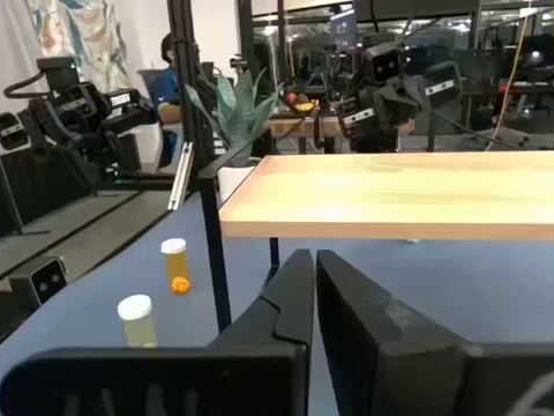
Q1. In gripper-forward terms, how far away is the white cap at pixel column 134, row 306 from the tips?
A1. approximately 181 millimetres

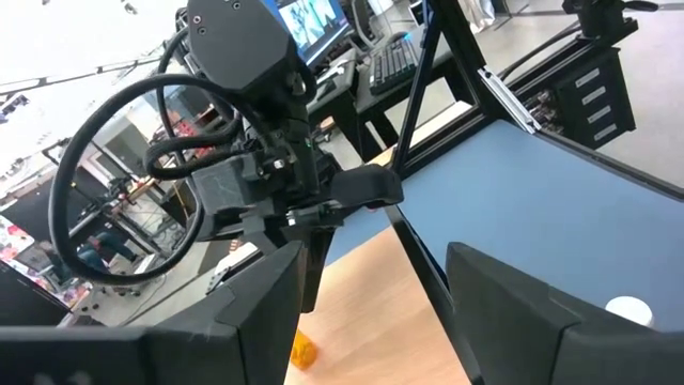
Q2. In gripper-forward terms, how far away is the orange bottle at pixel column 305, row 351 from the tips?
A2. approximately 105 millimetres

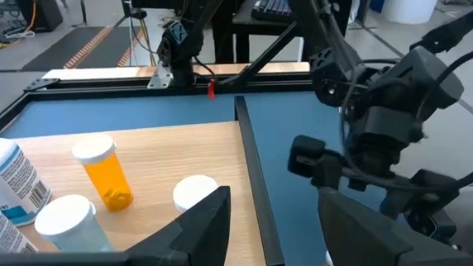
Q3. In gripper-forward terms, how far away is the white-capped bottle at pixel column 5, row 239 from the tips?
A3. approximately 33 millimetres

